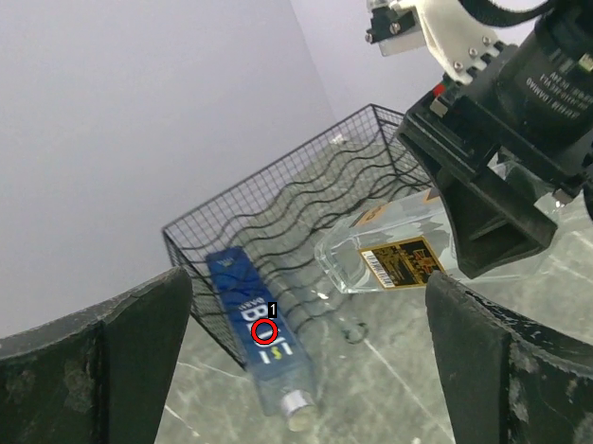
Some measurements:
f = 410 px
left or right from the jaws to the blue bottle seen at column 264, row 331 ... left
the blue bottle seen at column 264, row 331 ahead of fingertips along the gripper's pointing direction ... 11.8 cm
